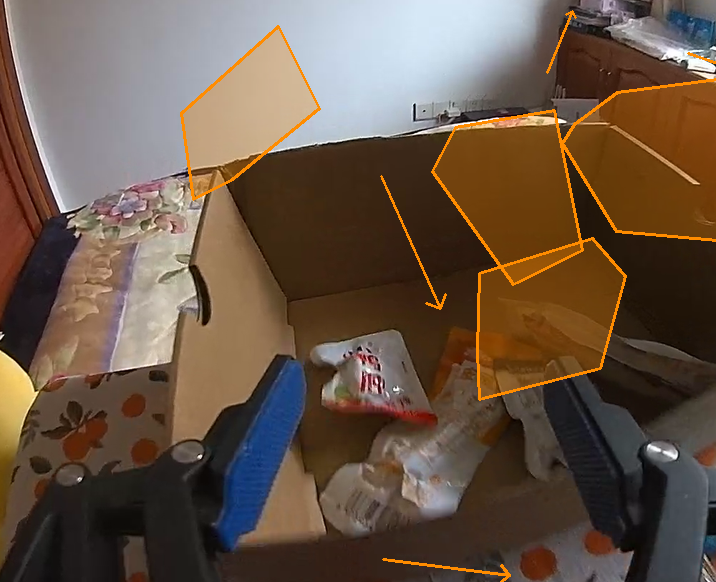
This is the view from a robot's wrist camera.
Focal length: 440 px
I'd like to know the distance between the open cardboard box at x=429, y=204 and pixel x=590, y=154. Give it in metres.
About 0.140 m.
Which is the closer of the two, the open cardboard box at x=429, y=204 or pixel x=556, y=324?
Pixel x=556, y=324.
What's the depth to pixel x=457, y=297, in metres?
About 0.339 m.
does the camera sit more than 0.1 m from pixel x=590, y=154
Yes.
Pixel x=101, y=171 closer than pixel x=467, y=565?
No.
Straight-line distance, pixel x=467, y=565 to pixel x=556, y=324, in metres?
About 0.152 m.
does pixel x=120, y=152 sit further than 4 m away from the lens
No.
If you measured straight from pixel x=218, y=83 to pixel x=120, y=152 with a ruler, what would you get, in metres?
About 0.560 m.
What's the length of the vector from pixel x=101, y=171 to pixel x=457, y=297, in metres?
About 2.001 m.
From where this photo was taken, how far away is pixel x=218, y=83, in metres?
About 1.649 m.
